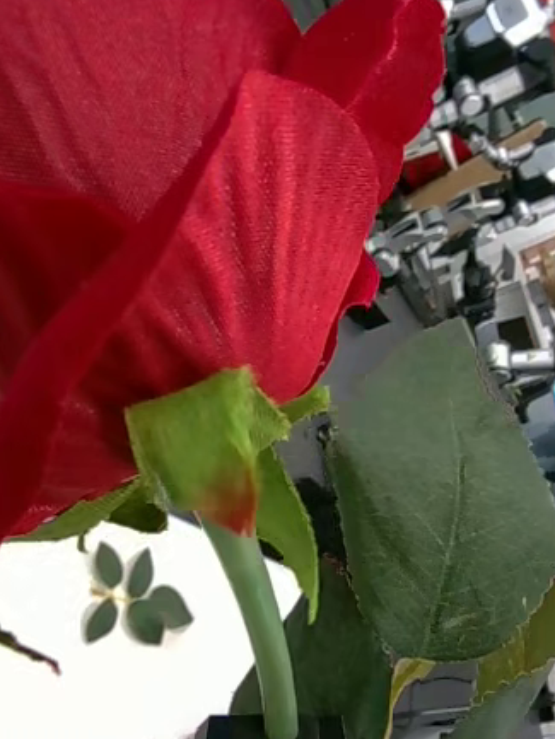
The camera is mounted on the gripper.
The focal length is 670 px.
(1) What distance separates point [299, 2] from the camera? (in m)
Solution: 5.11 meters.
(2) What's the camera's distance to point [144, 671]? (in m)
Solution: 0.63 meters.
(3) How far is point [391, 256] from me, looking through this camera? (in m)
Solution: 4.16 meters.
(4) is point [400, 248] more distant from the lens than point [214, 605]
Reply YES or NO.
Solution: YES.
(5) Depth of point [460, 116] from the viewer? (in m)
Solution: 2.49 meters.
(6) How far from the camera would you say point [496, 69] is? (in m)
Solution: 2.36 meters.
